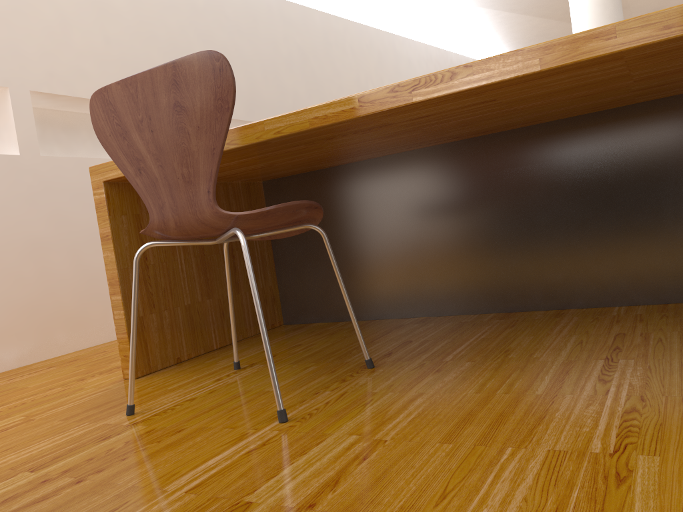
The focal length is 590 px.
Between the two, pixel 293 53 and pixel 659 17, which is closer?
pixel 659 17

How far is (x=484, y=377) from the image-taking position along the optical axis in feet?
3.86

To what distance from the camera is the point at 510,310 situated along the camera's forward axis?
1845 millimetres

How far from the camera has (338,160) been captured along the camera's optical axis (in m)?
1.93

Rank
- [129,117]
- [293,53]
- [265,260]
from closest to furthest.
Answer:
[129,117] → [265,260] → [293,53]

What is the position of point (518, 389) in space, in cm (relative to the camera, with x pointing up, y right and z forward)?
(-24, 32, 107)

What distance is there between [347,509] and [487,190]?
1.32m

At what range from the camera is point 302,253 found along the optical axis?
220 centimetres

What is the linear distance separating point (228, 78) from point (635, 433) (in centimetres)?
87

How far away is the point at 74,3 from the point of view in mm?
2553

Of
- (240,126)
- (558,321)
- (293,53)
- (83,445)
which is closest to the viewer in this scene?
(83,445)

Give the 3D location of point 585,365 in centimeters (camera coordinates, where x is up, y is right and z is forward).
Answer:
(-21, 48, 116)

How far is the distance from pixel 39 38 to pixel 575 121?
208 cm

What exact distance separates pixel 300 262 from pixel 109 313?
93cm

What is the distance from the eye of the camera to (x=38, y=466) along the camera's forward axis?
1.03 metres

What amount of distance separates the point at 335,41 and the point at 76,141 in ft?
8.08

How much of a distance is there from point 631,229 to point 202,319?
1.31 meters

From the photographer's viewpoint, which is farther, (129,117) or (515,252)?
(515,252)

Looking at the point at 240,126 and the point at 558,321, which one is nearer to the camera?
the point at 240,126

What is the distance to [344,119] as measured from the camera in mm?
1242

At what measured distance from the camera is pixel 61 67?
2464 mm

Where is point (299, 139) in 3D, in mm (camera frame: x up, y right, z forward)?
(275, -98, 1392)

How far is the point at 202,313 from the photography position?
1.91 metres
